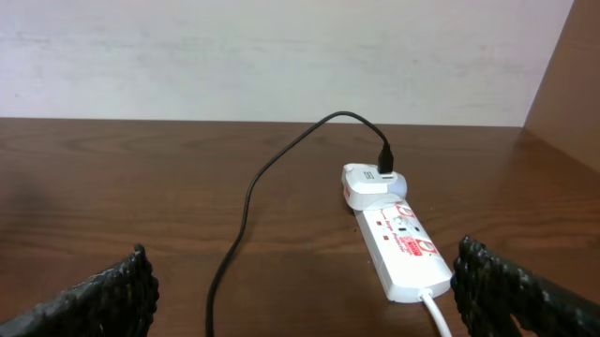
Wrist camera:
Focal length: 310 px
Q: Sideways, where's the socket compared to the fingertips?
1) right: 99 millimetres 2) left: 99 millimetres
A: 1)
Q: how far till the fingertips are even with the socket
1) 237 millimetres 2) 468 millimetres 3) 333 millimetres 4) 168 millimetres
A: 4)
